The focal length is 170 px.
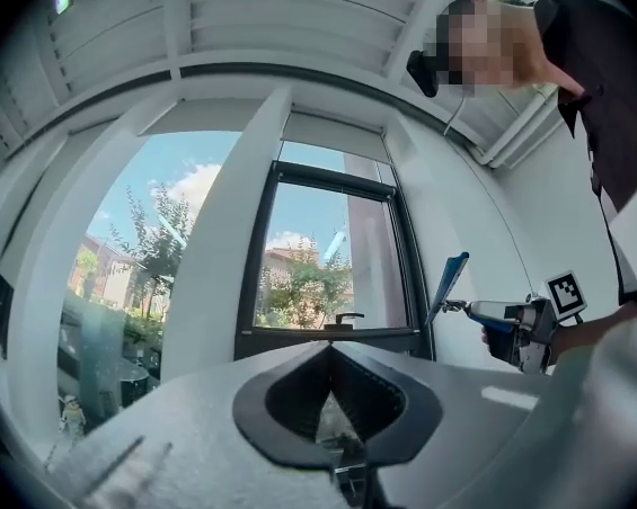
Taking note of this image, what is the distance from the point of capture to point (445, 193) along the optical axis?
2.210 feet

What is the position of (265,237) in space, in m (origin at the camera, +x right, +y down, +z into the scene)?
(-0.213, -0.071, 0.671)

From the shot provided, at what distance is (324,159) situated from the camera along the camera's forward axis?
3.360ft

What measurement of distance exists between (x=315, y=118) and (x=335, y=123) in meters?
0.155

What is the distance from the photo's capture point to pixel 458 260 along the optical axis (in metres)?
0.120

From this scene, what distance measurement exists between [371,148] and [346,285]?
37.62 inches

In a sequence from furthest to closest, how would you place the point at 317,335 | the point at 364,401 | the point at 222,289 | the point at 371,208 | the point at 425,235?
the point at 371,208
the point at 425,235
the point at 317,335
the point at 222,289
the point at 364,401

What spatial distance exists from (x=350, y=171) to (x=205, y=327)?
1.086 meters

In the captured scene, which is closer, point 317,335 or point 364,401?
point 364,401

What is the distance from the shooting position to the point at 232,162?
1.472ft

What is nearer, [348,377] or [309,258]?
[348,377]

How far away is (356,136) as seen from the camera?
1073 millimetres

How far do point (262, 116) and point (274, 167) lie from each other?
25.0 cm

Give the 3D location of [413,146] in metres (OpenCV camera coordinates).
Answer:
(0.558, -0.653, 0.839)

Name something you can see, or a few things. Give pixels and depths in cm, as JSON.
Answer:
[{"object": "squeegee", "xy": [451, 283], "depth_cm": 14.1}]

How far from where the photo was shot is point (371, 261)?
0.885m

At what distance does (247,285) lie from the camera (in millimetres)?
566

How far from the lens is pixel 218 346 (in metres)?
0.373
